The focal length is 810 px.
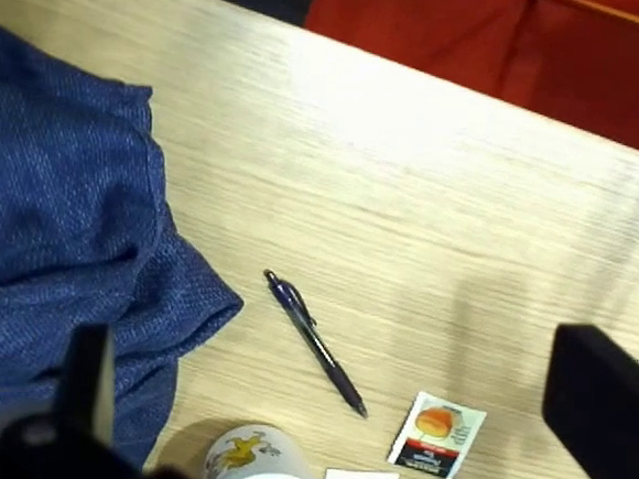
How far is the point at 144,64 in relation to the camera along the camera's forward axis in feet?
1.714

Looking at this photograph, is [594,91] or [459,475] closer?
[459,475]

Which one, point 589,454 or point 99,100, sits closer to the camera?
point 589,454

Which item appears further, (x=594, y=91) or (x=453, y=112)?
(x=594, y=91)

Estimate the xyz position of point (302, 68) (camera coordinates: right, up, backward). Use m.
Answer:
(-0.013, 0.114, -0.548)

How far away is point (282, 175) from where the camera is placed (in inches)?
22.30

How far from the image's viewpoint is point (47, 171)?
0.448m

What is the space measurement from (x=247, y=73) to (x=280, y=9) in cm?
71.9

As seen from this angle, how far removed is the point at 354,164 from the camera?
0.575 metres

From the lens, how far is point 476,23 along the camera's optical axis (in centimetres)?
132.8

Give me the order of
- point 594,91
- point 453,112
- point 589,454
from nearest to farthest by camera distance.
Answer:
1. point 589,454
2. point 453,112
3. point 594,91

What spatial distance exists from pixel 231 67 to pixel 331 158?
0.093m

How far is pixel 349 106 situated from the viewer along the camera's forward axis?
56.2 centimetres

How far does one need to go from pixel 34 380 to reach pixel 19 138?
0.158 meters

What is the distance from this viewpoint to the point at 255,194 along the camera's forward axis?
1.858 ft

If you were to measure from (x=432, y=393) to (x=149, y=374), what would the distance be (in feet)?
0.733

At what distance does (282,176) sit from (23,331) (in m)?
0.209

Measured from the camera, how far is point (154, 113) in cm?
53.4

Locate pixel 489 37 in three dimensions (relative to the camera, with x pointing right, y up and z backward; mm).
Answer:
(257, 314, -1340)

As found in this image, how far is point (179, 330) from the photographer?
514 millimetres

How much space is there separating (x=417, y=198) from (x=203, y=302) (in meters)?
0.174

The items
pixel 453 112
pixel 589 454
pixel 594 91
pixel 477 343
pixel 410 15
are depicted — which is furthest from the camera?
pixel 594 91

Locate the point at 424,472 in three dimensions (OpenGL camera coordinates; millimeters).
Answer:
(82, -188, -670)
